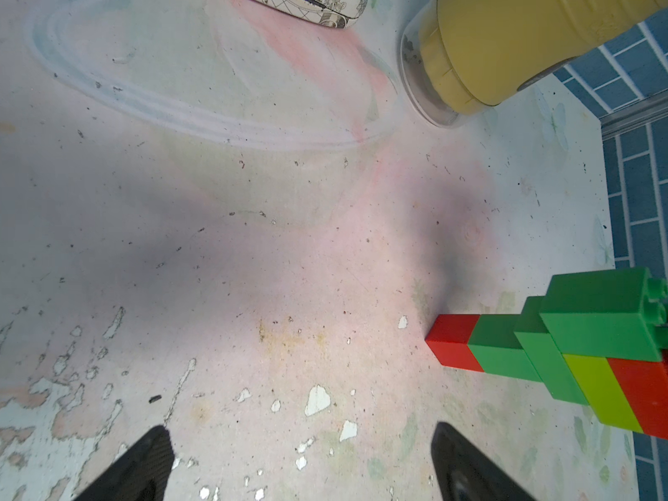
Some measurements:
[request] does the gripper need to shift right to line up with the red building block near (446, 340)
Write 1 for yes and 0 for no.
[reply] 1
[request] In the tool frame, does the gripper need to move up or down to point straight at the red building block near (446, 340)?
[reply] It's down in the gripper's frame.
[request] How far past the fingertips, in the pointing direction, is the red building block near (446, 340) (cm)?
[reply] It's 12.3 centimeters.
